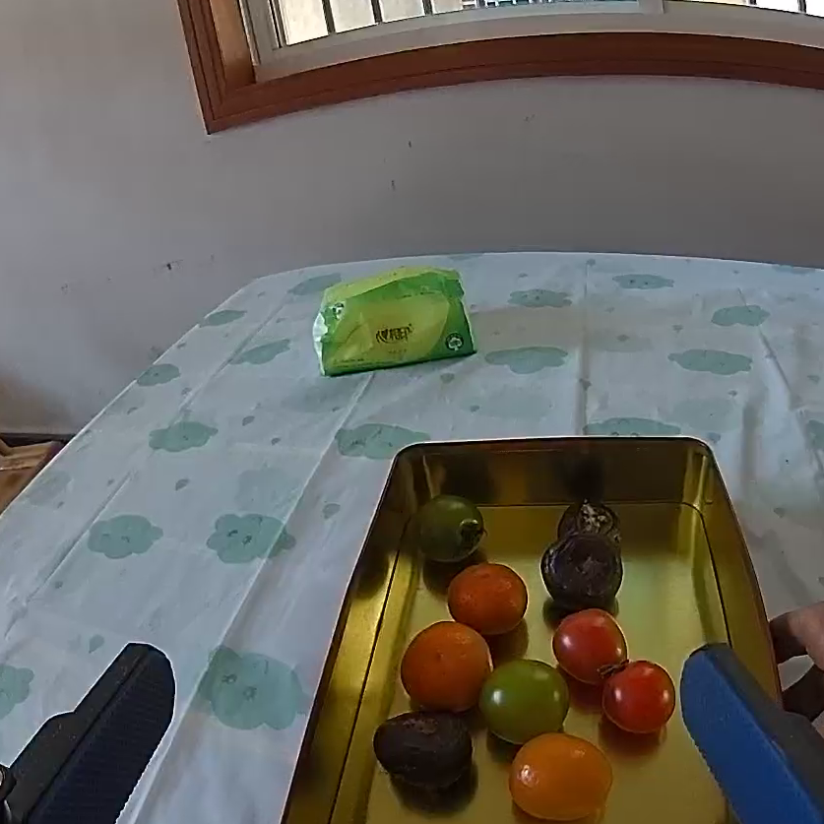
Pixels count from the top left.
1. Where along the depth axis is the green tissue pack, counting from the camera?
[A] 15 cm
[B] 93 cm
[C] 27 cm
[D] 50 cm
D
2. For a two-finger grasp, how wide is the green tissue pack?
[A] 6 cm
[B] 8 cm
B
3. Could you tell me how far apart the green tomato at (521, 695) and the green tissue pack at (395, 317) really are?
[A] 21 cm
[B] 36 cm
B
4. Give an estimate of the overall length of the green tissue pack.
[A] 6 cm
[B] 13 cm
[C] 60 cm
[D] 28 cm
B
